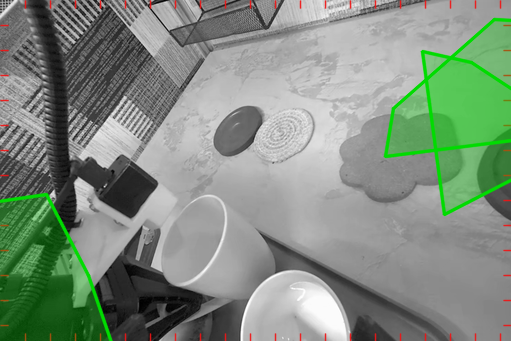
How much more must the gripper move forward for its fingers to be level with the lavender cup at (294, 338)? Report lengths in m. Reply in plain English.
0.089 m more.
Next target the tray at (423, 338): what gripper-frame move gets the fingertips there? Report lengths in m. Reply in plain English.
The tray at (423, 338) is 0.150 m to the right, 0.101 m down and 0.063 m forward.
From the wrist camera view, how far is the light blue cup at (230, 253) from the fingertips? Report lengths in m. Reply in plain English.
Approximately 0.102 m.
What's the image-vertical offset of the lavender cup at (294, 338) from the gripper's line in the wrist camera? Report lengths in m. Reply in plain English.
It's 0.138 m down.
